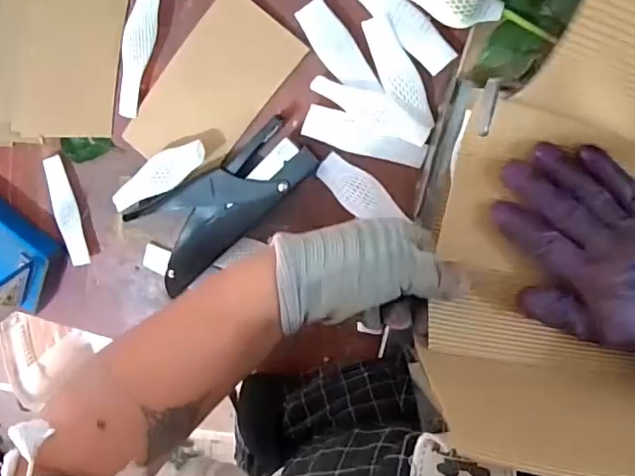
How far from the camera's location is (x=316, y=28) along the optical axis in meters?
0.364

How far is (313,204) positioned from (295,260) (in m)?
0.116

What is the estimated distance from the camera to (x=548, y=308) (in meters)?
0.316

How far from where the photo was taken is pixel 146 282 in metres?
0.439

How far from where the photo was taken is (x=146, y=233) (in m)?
0.430

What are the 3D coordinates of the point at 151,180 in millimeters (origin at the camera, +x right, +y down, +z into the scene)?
(-127, -43, 400)

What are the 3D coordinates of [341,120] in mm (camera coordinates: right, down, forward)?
(14, -79, 369)

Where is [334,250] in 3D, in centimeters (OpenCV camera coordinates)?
(1.0, 0.7, 30.6)

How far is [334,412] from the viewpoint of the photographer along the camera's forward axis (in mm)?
343

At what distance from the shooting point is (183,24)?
15.31 inches

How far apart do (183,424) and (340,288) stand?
4.75 inches

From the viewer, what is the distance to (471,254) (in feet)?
1.111

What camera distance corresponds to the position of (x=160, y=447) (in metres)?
0.289

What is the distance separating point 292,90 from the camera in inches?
15.42
